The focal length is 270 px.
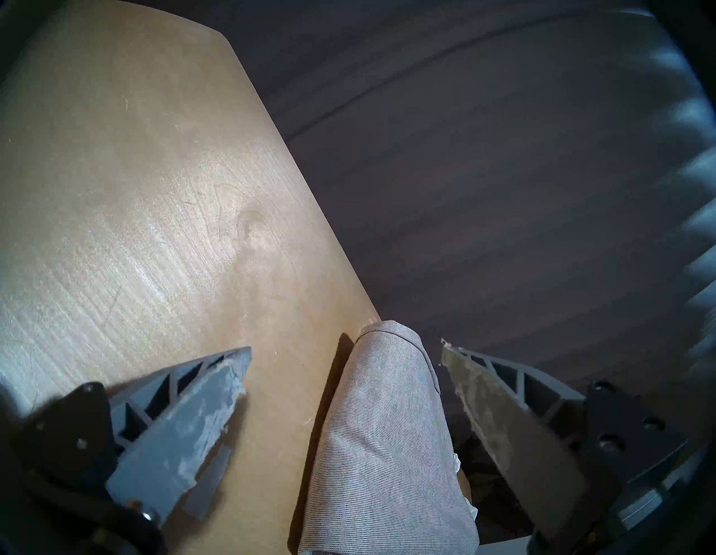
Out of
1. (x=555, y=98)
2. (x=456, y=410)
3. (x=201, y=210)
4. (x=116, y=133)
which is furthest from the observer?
(x=456, y=410)

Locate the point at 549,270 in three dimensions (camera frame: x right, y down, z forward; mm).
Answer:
(712, -21, 917)

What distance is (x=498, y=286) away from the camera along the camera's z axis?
977 millimetres

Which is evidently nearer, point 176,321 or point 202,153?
point 176,321

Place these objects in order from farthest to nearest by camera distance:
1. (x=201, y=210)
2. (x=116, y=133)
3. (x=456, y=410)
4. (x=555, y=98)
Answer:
(x=456, y=410) → (x=555, y=98) → (x=201, y=210) → (x=116, y=133)

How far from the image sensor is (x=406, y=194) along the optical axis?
2.932ft

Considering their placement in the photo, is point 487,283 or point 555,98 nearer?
point 555,98

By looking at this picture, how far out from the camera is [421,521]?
0.20m

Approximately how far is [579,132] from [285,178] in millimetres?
939

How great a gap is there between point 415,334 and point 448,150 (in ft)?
2.32

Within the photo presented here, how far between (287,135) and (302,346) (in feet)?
2.71

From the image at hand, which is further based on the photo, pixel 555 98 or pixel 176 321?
pixel 555 98

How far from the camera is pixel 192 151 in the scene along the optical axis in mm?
210

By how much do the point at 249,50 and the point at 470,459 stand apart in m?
1.89

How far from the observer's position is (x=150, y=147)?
171mm

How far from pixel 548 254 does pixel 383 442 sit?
0.97m

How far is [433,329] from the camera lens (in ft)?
3.61

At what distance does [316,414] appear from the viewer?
24.0 cm

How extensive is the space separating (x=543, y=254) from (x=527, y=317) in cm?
26.0

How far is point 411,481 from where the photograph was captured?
220 millimetres

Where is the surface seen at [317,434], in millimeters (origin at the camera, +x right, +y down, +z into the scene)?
(-30, 140, 230)

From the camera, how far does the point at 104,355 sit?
11.0cm

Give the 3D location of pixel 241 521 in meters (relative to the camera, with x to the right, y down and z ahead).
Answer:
(-0.066, 0.146, 0.134)
